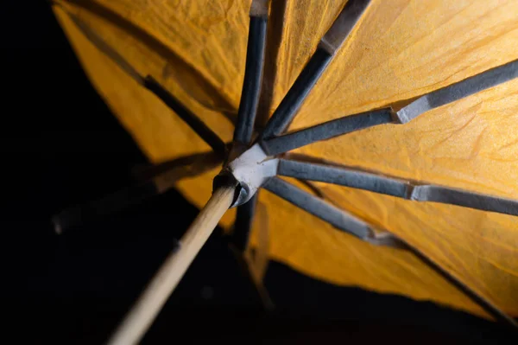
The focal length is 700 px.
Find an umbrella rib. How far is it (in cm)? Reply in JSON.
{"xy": [379, 239], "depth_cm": 6.9}
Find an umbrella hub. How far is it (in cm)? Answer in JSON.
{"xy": [249, 172], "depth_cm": 6.1}
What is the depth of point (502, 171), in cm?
5.9
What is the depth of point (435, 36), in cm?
5.3
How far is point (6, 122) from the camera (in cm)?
8.6
